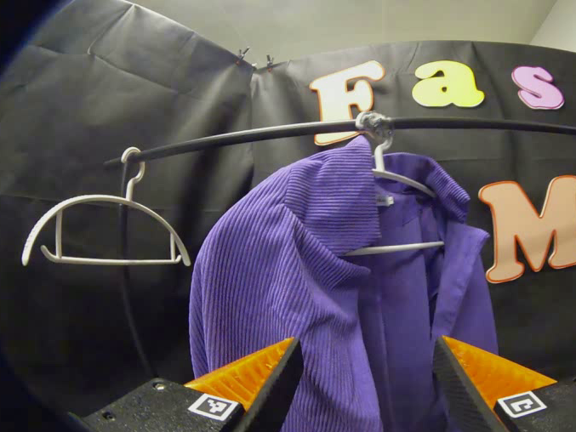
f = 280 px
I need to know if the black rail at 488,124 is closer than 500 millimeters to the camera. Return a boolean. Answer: true
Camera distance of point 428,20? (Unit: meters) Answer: 1.406 meters
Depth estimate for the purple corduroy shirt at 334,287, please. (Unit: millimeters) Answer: 199 millimeters
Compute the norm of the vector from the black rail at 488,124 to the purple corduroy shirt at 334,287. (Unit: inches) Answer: 11.9 inches
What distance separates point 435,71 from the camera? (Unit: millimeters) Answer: 673 millimeters
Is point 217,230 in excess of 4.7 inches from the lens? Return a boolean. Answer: true
